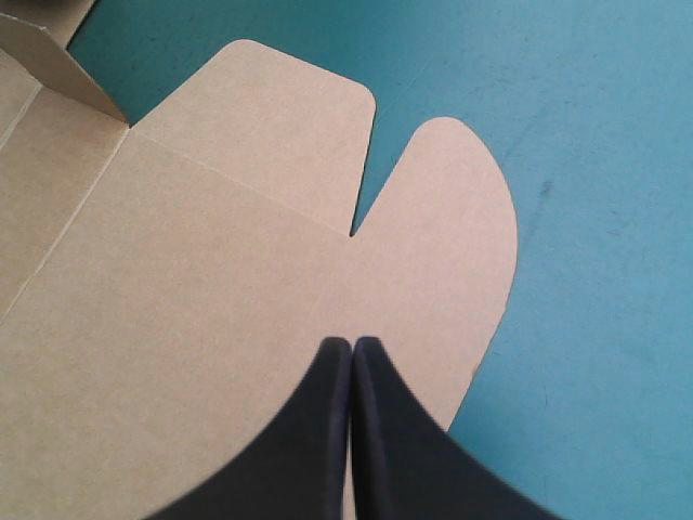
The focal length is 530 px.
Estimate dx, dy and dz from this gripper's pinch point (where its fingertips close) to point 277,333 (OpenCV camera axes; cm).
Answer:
(-4.0, 2.5, 18.7)

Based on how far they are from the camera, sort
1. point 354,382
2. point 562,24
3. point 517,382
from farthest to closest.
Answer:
point 562,24
point 517,382
point 354,382

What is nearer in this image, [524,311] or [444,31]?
[524,311]

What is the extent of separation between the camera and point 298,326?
31.0cm

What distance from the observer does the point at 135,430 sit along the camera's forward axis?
0.998ft

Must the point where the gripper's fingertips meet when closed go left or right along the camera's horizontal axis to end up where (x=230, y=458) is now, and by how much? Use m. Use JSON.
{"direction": "left", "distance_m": 0.064}

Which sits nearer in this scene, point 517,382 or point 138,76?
point 517,382

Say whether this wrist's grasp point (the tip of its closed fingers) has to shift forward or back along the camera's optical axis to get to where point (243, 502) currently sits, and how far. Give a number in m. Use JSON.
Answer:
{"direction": "back", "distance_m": 0.061}

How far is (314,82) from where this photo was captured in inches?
14.39

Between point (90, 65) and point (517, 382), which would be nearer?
point (517, 382)

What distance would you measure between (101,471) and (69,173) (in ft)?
0.629

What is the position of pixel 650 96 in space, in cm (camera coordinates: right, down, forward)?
(18.3, -8.3, 32.4)

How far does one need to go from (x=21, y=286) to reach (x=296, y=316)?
0.592ft

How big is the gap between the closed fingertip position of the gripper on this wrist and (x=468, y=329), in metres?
0.191

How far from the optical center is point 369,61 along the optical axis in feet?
1.196

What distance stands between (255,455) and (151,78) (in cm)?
37.2

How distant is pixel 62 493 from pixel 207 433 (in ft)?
0.288

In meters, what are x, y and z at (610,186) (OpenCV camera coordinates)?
(0.153, -0.028, 0.312)

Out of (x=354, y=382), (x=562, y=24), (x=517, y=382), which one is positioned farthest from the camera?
(x=562, y=24)

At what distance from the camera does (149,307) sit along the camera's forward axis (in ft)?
1.068

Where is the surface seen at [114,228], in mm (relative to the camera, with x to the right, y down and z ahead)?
(-149, -4, 348)

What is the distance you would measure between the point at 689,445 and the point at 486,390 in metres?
0.100

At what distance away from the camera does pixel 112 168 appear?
0.366 metres

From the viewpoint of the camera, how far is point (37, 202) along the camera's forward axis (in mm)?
360

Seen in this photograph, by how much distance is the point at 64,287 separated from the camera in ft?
1.108

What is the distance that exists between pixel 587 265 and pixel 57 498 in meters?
0.322

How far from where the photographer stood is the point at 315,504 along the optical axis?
61 millimetres
